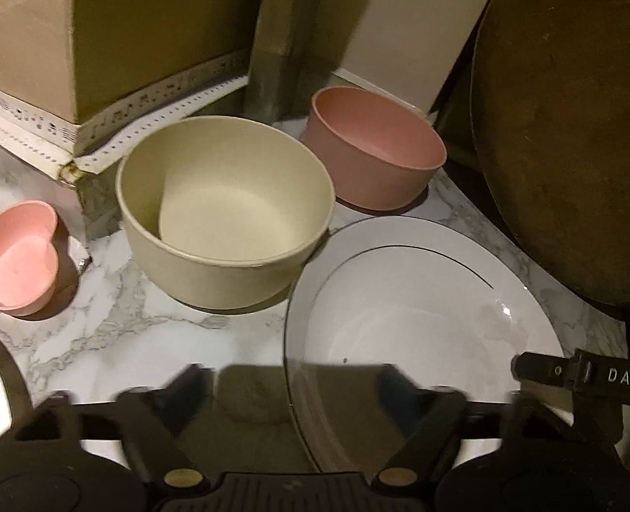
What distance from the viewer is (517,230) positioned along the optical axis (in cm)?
32.5

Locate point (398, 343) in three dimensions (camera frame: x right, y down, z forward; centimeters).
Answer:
(5.3, 5.4, 22.2)

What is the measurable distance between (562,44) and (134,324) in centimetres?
35.1

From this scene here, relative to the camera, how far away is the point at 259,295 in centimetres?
18.6

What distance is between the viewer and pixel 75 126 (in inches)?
5.80

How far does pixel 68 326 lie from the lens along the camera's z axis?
161 millimetres

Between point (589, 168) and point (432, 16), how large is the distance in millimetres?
186

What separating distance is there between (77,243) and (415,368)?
0.724ft

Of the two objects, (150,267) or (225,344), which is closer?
(150,267)

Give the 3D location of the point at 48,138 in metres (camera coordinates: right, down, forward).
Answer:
(-0.147, -0.070, 0.158)

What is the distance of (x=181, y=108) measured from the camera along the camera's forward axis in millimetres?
210

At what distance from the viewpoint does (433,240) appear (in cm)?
25.1

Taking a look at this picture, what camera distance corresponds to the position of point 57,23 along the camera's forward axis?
0.352 ft

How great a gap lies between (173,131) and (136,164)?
0.032 m

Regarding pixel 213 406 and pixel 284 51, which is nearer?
pixel 213 406

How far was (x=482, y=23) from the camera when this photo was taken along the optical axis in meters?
0.223

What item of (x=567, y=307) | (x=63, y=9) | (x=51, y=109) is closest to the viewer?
(x=63, y=9)
